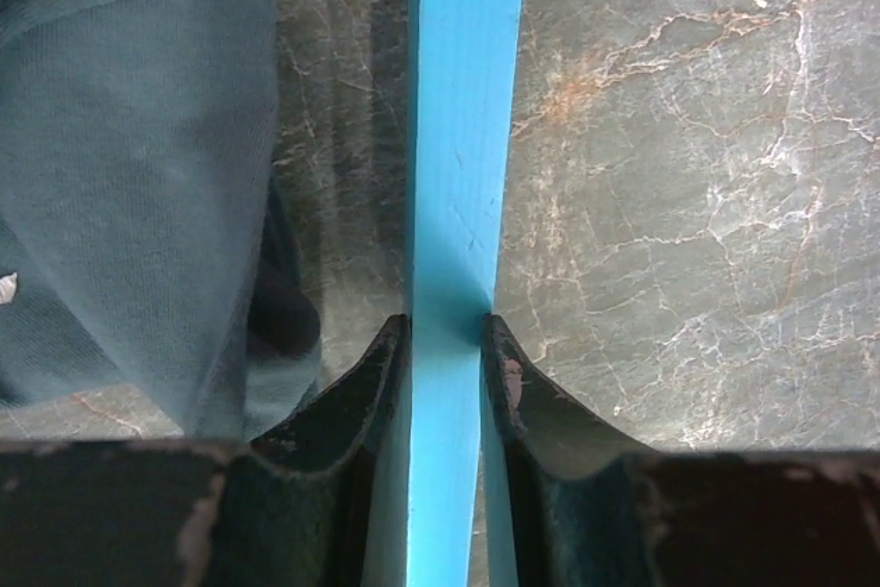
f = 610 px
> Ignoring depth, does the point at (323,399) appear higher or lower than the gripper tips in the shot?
lower
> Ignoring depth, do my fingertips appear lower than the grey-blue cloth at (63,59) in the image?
yes
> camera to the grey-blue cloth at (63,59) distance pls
approx. 10.5 centimeters
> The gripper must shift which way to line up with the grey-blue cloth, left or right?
left
